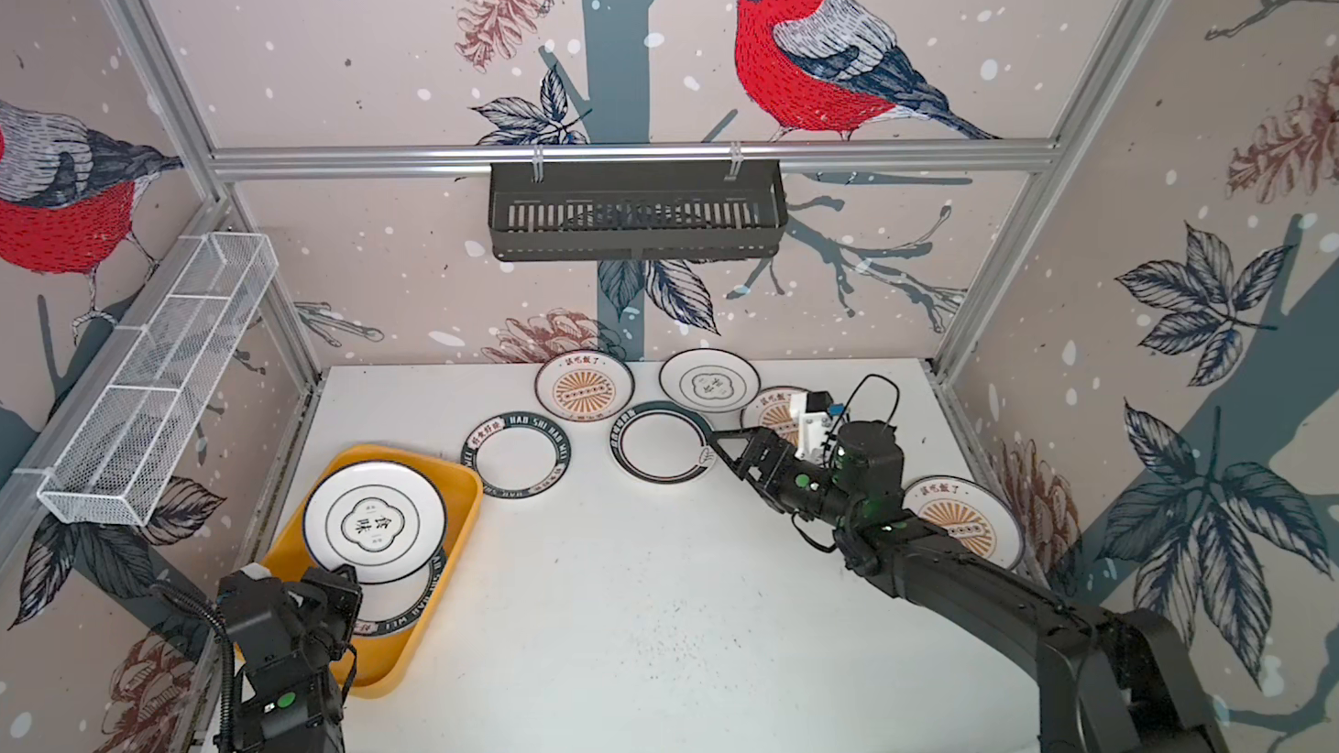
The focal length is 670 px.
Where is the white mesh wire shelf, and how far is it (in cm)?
(121, 454), 71.7 cm
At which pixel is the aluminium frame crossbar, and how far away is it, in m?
(514, 157), 0.942 m
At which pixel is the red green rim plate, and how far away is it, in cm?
(656, 443), 112.0 cm
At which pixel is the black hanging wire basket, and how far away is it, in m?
(538, 210), 0.952 m
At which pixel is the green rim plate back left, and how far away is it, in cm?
(515, 454), 110.2 cm
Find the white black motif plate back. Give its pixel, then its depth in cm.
(700, 379), 119.9 cm
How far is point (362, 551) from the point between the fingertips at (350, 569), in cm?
2.9
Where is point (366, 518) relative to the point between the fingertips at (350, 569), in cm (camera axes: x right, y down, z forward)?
0.5, -5.7, 4.2
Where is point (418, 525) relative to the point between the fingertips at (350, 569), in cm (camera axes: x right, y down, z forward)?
7.0, -4.6, 5.8
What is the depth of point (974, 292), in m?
1.14
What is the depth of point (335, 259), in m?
1.09
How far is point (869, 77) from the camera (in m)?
0.89
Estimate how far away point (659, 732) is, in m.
0.83
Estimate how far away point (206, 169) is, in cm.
93.3
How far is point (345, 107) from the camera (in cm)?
89.6
